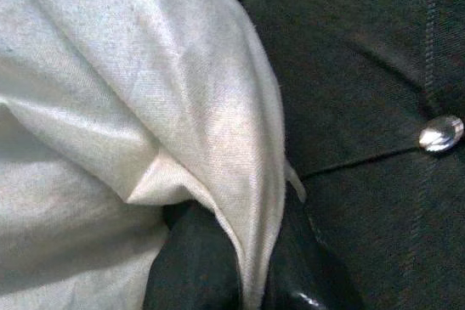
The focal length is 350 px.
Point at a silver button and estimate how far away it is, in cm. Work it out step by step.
Position in the image: (442, 132)
Opposite edges: (433, 119), (448, 149)
Size in pixels = √((448 − 433)² + (149 − 119)²) = 34 px
Physical size ≈ 1.9 cm
Depth = focal length × physical size ÷ size in pixels = 350 × 1.9 ÷ 34 = 19.6 cm
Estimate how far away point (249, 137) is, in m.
0.066
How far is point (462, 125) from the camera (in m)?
0.183
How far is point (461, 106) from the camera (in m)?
0.183
